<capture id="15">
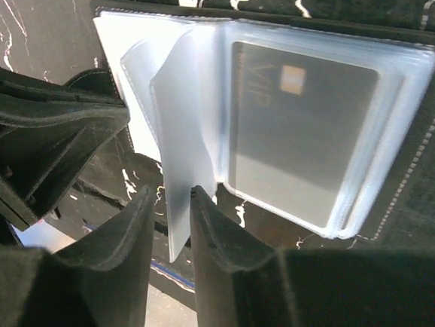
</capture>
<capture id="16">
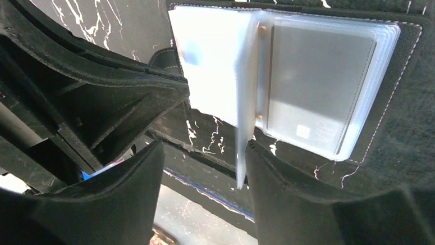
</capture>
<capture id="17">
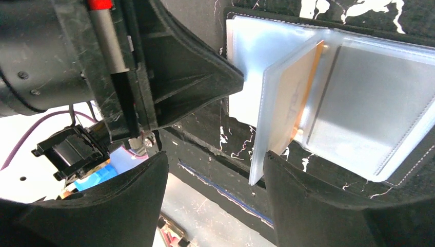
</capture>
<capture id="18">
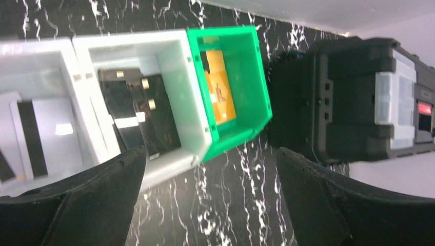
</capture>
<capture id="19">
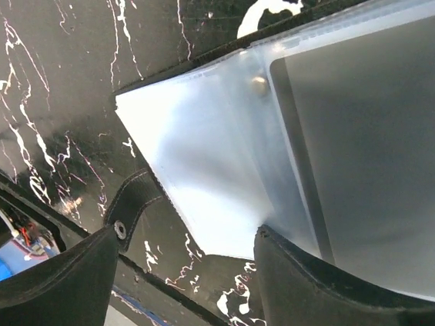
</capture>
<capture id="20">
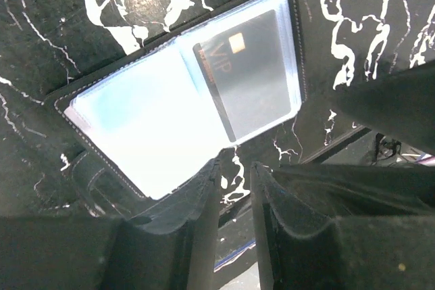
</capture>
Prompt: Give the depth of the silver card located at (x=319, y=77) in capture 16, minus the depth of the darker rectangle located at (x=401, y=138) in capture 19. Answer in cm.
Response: 5 cm.

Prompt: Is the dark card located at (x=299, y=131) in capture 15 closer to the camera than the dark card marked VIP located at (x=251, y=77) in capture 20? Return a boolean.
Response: True

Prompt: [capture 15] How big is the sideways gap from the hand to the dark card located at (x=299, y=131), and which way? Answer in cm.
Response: Right by 5 cm.

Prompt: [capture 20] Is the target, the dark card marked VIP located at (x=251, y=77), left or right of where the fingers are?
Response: Right.

